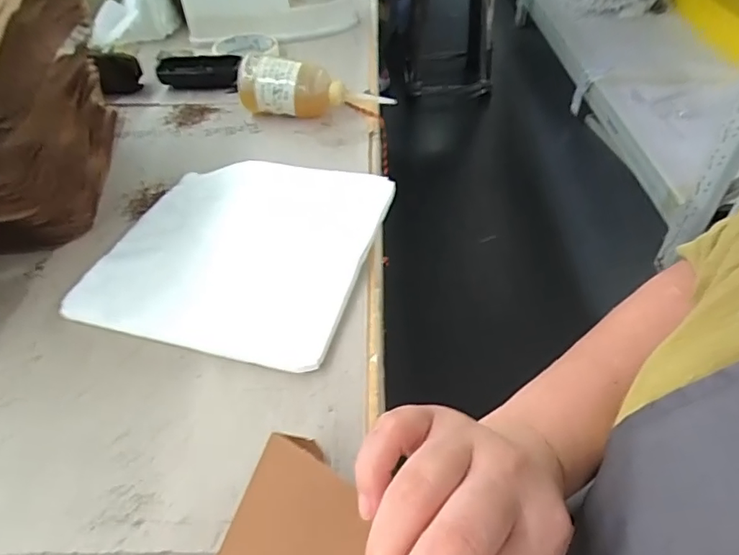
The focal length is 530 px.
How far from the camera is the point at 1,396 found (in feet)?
1.20

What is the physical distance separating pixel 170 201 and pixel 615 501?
427 mm

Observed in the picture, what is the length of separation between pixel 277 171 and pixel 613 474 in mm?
410

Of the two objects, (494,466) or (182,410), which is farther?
(182,410)

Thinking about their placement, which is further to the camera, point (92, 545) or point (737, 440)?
point (92, 545)

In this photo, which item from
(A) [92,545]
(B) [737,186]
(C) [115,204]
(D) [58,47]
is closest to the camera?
(A) [92,545]

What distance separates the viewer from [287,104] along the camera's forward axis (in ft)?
1.98

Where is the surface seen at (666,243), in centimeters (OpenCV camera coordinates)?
(84.5, -9.6, 150.7)

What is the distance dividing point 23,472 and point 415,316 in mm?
1637

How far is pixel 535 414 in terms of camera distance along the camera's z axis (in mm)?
270

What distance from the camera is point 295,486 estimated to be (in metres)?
0.25

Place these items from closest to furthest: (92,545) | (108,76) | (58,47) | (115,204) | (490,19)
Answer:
(92,545)
(58,47)
(115,204)
(108,76)
(490,19)

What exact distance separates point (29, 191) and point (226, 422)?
249mm

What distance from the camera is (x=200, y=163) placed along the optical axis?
54.6 cm

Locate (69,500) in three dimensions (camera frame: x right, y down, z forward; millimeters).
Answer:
(-178, 132, 314)

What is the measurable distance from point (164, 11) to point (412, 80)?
1544 millimetres

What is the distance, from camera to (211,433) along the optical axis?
0.34 metres

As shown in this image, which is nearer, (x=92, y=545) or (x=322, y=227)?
(x=92, y=545)

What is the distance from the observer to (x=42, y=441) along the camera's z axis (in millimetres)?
344

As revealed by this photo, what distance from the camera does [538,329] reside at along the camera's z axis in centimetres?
195.4

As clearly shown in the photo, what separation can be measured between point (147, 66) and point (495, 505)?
0.72m

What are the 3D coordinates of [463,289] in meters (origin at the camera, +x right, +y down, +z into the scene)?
(0.342, 0.045, 1.940)

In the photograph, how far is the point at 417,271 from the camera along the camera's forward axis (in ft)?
6.27
